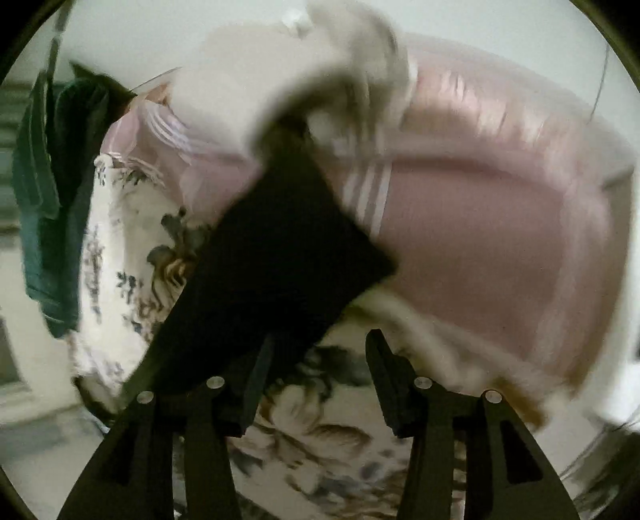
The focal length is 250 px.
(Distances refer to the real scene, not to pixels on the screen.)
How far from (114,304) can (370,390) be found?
0.242m

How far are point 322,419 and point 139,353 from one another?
0.179 meters

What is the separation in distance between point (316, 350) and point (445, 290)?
64 millimetres

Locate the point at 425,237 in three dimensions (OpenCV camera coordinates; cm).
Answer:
(4.3, -1.3, 9.3)

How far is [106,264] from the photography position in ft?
0.590

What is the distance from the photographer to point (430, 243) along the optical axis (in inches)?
3.62

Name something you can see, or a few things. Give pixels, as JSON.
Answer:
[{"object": "black cloth", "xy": [279, 248]}]

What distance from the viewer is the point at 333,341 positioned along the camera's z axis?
0.360 ft

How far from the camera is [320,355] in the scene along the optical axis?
11.2 centimetres

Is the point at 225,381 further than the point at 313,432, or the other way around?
the point at 313,432

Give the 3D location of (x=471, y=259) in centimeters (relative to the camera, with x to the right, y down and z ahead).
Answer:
(6.1, -0.4, 8.5)

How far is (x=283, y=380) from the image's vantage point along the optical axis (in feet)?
0.385

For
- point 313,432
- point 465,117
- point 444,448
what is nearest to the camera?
point 444,448

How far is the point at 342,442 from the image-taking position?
110 mm

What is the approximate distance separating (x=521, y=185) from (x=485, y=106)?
0.123 feet

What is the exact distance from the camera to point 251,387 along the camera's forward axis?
80 mm

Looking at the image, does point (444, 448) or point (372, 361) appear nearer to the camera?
point (444, 448)

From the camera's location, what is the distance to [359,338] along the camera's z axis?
10.6 centimetres
